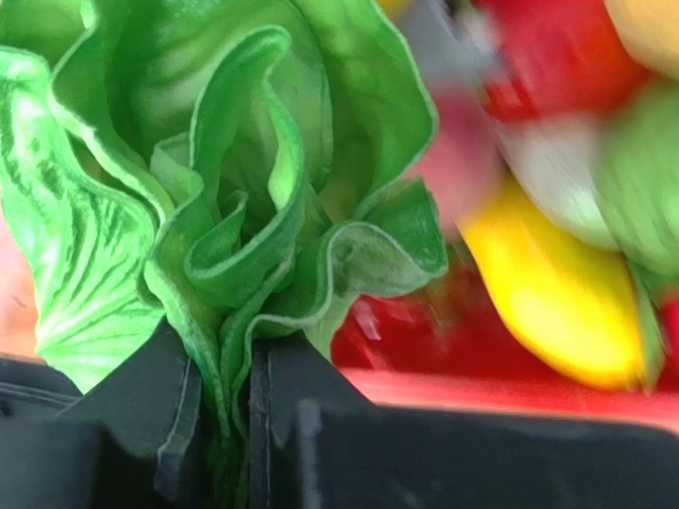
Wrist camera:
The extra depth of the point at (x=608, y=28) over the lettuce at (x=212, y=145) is 14.0cm.
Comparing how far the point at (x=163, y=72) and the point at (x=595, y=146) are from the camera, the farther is the point at (x=595, y=146).
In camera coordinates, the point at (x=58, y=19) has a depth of 11.3cm.
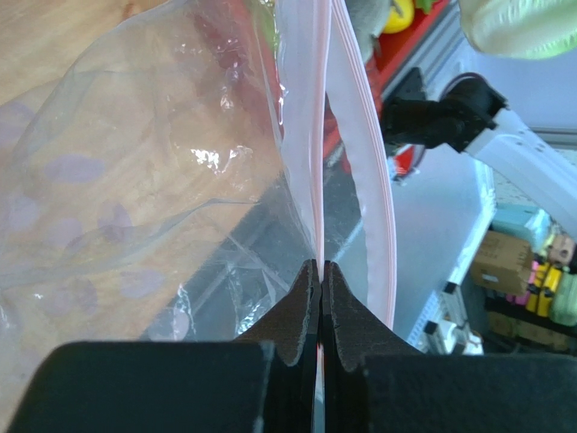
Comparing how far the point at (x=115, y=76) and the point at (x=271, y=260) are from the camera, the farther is the point at (x=271, y=260).
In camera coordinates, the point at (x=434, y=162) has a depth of 71.0cm.
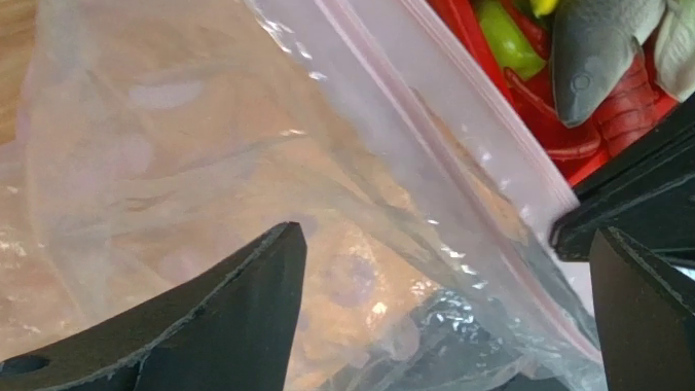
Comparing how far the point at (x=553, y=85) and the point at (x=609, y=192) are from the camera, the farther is the point at (x=553, y=85).
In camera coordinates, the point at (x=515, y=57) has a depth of 40.6cm.
